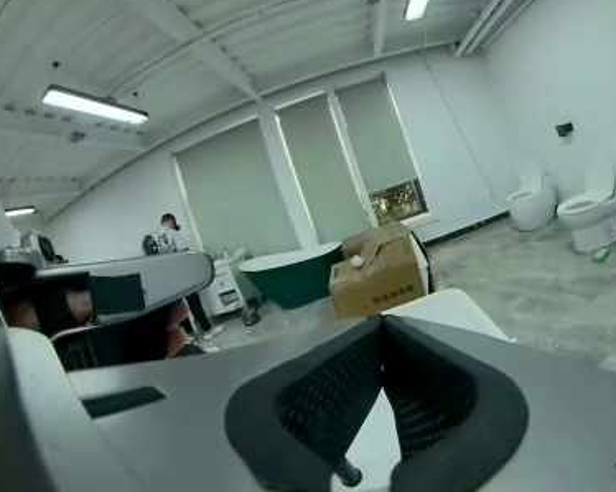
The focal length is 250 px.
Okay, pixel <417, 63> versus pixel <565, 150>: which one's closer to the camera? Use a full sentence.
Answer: Of pixel <565, 150> and pixel <417, 63>, the one nearer the lens is pixel <565, 150>.
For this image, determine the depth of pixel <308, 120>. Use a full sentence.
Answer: Looking through the camera, pixel <308, 120> is about 3.22m away.
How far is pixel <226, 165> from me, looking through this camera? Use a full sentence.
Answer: Pixel <226, 165> appears at a camera distance of 3.54m.
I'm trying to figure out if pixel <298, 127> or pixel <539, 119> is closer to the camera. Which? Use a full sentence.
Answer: Comparing pixel <298, 127> with pixel <539, 119>, the nearer to the camera is pixel <539, 119>.
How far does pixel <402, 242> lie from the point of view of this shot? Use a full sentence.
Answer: The depth of pixel <402, 242> is 1.81m.
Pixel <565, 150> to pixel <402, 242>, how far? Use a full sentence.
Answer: The Euclidean distance from pixel <565, 150> to pixel <402, 242> measures 2.15m.
